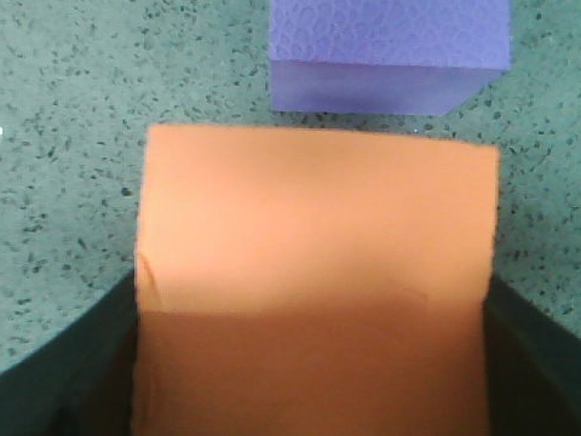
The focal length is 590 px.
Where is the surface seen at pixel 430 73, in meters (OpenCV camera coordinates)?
(0.036, -0.037, 0.149)

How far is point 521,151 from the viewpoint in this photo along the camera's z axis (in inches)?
8.02

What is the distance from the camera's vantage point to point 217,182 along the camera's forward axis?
98 mm

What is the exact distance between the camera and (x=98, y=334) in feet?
0.295

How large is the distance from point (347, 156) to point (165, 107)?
0.120 meters

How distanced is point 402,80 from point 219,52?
74 mm

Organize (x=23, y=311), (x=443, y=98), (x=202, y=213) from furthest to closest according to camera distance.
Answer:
(x=23, y=311) > (x=443, y=98) > (x=202, y=213)

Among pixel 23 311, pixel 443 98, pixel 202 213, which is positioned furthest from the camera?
pixel 23 311

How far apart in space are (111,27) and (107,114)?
0.101 ft

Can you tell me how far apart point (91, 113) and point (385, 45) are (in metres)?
0.109

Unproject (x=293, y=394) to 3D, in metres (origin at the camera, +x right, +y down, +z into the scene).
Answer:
(0.001, 0.028, 0.099)

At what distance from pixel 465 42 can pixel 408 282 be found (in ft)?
0.243

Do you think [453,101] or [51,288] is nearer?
[453,101]

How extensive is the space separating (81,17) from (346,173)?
14.7 cm

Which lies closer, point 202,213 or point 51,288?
point 202,213

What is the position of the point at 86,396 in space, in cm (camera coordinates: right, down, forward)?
(-2.6, 2.2, 7.8)

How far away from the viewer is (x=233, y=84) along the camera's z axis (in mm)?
203

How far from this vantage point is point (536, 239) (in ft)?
0.665

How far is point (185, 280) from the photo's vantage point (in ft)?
0.322

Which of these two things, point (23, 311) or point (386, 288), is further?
point (23, 311)

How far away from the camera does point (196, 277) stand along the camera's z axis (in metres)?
0.098

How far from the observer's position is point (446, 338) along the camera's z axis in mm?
100

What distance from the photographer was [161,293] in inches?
3.87
